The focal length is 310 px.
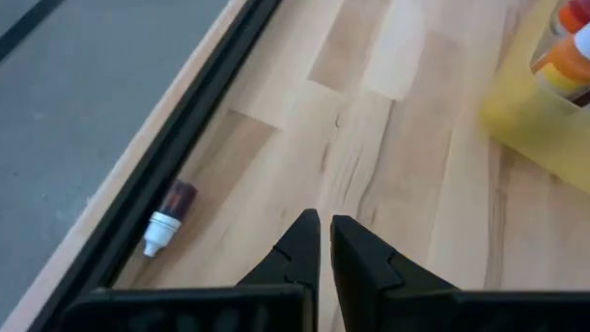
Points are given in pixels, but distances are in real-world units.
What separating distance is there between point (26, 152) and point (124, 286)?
1210 mm

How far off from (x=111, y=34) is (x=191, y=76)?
52.91 inches

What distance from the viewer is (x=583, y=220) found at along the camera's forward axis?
0.24 m

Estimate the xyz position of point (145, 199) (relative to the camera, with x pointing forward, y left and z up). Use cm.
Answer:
(19.5, 9.3, -2.1)

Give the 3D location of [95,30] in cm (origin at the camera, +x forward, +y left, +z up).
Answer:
(129.0, 81.9, 55.6)

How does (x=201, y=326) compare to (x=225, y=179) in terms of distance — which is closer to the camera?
(x=201, y=326)

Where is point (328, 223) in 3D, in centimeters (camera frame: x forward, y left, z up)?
(9.4, -1.0, -1.7)

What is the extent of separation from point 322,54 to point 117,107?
3.722 feet

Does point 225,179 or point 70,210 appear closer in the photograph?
point 225,179

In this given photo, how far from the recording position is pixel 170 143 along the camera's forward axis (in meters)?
0.21

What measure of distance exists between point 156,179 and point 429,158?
20.2cm

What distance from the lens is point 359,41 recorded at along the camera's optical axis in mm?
288

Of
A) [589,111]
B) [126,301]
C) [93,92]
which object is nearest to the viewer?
[126,301]

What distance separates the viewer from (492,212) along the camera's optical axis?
237mm

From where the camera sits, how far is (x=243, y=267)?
0.20m

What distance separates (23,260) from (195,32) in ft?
3.37

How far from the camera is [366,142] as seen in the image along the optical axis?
247 millimetres

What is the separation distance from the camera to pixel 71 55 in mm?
1235

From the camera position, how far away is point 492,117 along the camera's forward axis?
0.838 feet

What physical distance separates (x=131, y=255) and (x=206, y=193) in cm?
5.9

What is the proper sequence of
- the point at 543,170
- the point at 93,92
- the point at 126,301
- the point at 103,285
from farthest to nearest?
the point at 93,92 → the point at 543,170 → the point at 103,285 → the point at 126,301

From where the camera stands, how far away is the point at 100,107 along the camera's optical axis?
1.17 metres

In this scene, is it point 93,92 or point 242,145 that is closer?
point 242,145
